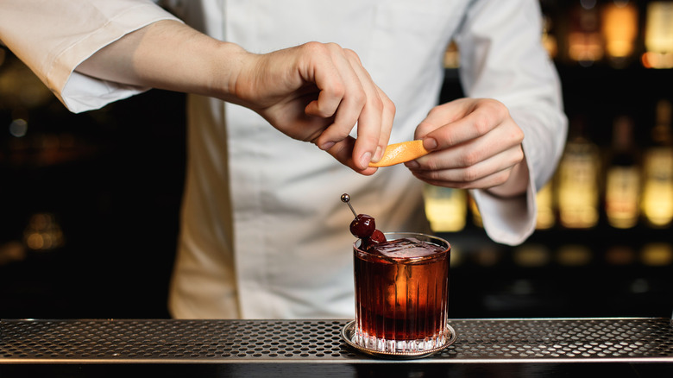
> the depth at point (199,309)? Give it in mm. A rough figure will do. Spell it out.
One thousand two hundred sixty millimetres.
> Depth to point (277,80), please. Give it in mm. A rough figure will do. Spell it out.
Eight hundred thirty-six millimetres.
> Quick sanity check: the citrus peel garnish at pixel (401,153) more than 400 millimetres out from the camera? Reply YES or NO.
YES.
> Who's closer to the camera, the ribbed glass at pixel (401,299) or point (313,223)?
The ribbed glass at pixel (401,299).
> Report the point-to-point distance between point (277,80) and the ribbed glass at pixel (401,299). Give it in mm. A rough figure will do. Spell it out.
Two hundred twenty-one millimetres.
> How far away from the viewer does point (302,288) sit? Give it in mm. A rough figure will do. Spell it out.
One thousand one hundred ninety-eight millimetres.
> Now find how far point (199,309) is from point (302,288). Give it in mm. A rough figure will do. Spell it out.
One hundred fifty-five millimetres.
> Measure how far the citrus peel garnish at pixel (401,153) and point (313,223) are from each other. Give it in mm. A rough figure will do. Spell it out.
Three hundred ten millimetres.
